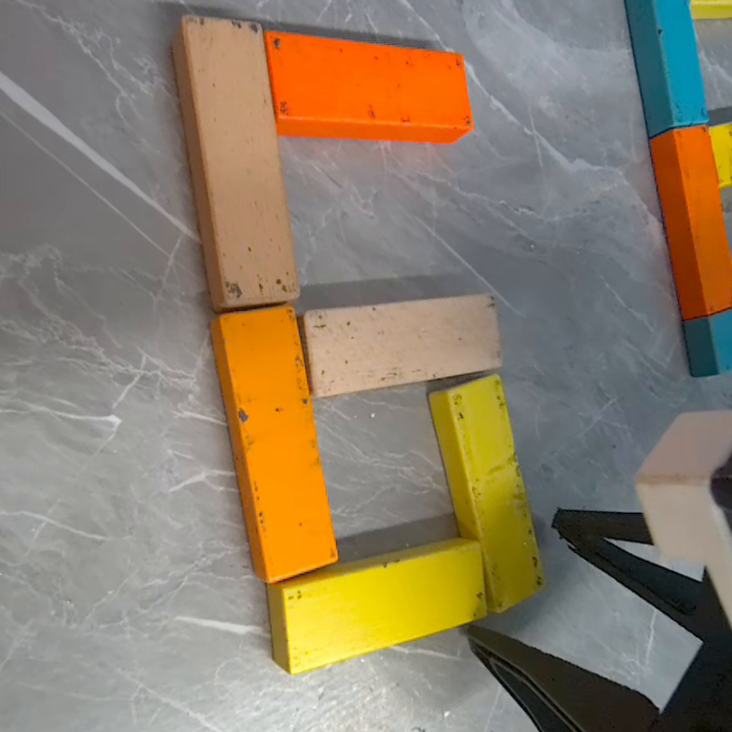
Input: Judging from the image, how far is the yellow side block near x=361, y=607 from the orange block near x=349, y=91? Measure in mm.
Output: Roughly 178 millimeters.
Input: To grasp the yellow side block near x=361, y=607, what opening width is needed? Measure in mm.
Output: Something like 32 millimeters.
